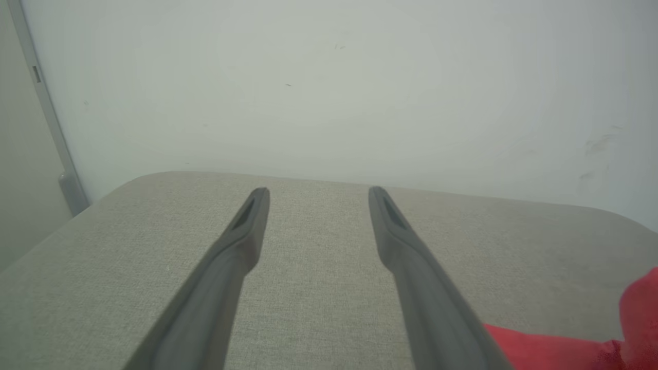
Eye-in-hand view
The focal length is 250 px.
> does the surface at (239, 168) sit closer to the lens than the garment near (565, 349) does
No
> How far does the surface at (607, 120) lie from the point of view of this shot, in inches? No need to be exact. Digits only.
24
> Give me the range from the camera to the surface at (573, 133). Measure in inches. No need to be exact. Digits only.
25
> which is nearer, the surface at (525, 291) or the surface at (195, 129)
surface at (525, 291)
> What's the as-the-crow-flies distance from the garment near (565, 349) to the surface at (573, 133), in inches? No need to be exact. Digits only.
25
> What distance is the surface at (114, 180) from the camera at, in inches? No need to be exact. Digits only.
29
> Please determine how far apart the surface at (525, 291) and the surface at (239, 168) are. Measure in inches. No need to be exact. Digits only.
26
